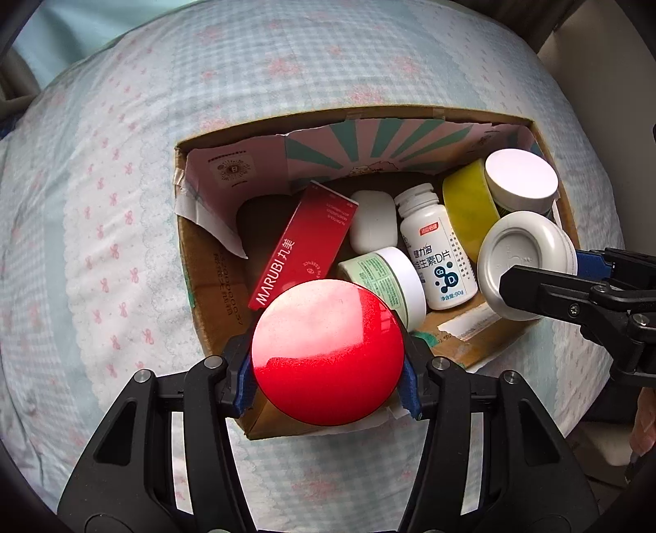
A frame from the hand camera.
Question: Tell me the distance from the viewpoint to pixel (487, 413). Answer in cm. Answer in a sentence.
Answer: The z-distance from the camera to pixel (487, 413) is 6 cm.

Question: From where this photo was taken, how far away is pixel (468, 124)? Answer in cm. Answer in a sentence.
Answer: Looking through the camera, pixel (468, 124) is about 17 cm away.

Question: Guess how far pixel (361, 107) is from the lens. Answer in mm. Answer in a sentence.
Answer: The camera is separated from pixel (361, 107) by 142 mm.

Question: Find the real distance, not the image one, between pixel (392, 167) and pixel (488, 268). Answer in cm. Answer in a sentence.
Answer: Between pixel (392, 167) and pixel (488, 268), the distance is 14 cm.

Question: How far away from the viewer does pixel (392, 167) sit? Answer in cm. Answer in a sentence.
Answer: The z-distance from the camera to pixel (392, 167) is 23 cm.

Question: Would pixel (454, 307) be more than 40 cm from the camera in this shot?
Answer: nope

